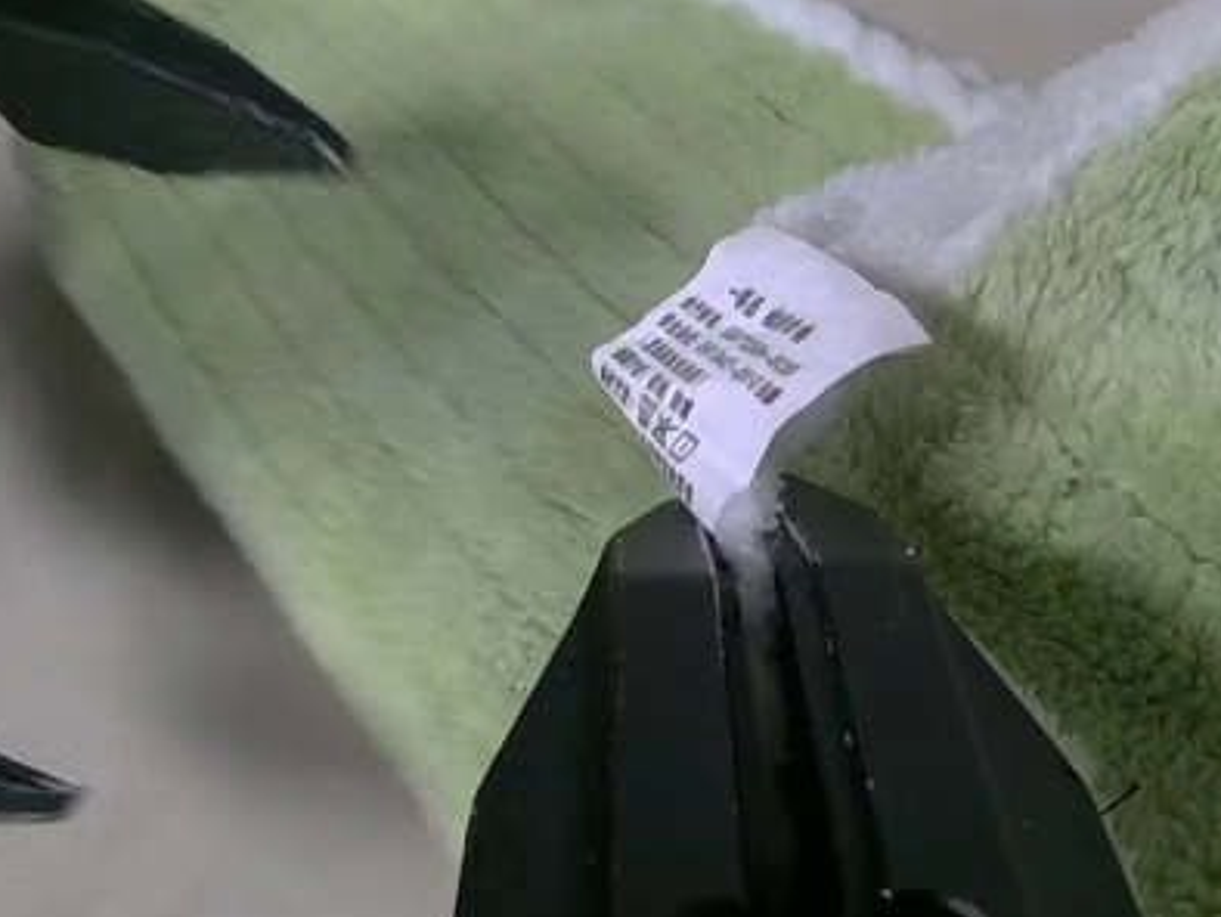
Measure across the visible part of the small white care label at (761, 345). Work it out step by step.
Real size ≈ 2.3 cm
Edges: (644, 451), (849, 266)
Apparent size = √((849 - 644)² + (451 - 266)²) = 276 px
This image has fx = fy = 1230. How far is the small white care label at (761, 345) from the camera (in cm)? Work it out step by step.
Depth = focal length × real size / apparent size = 1230 × 2.3 / 276 = 10.2 cm
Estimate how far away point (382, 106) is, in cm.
20.5
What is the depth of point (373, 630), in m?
0.153
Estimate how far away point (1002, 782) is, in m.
0.063
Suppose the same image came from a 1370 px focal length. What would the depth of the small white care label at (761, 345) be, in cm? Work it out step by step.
Depth = focal length × real size / apparent size = 1370 × 2.3 / 276 = 11.4 cm
